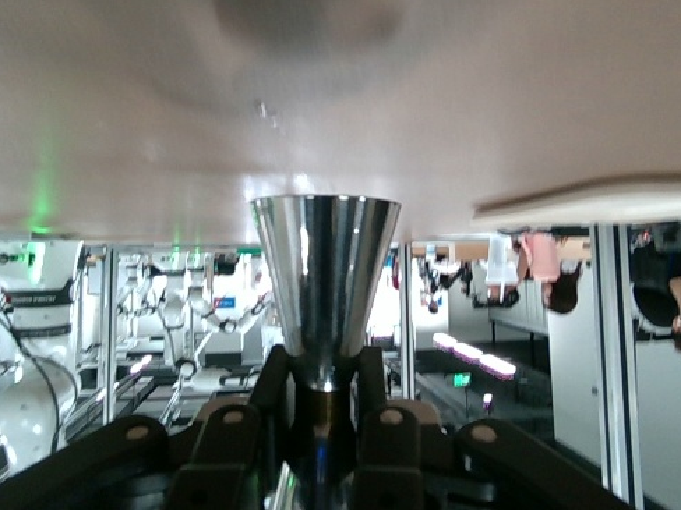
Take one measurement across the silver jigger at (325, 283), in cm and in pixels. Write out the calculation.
Actual size ≈ 4.8 cm
Opposite edges: (325, 195), (325, 390)
Apparent size = 390 - 195 = 195 px
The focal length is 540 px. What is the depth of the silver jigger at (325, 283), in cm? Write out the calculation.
Distance = focal length · actual size / apparent size = 540 · 4.8 / 195 = 13.3 cm
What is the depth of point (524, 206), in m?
0.501
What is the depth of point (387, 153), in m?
0.282
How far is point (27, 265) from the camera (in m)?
1.098
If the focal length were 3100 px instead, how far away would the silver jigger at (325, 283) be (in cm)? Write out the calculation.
Distance = focal length · actual size / apparent size = 3100 · 4.8 / 195 = 76.3 cm
